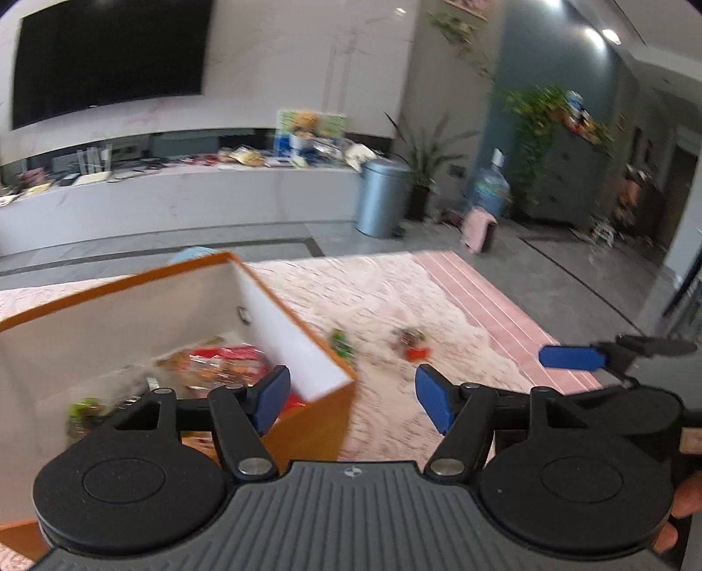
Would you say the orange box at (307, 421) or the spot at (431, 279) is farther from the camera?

Between the orange box at (307, 421) and the spot at (431, 279), the object deeper in the scene is the spot at (431, 279).

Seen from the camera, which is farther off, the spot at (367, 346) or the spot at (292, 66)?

Seen from the camera, of the spot at (367, 346) and the spot at (292, 66) the further one is the spot at (292, 66).

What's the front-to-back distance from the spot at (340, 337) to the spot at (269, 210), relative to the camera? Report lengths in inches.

The distance from the camera to the spot at (269, 210) exceeds that to the spot at (340, 337) by 49.2 inches.

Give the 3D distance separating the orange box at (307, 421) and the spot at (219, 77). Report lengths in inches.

The distance from the orange box at (307, 421) to the spot at (219, 77) is 70.0 inches.

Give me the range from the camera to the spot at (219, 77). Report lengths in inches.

As far as I can tell, the spot at (219, 77) is 52.3 inches from the camera.

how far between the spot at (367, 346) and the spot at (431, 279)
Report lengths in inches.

The distance of the spot at (367, 346) from the spot at (431, 279) is about 9.3 inches.

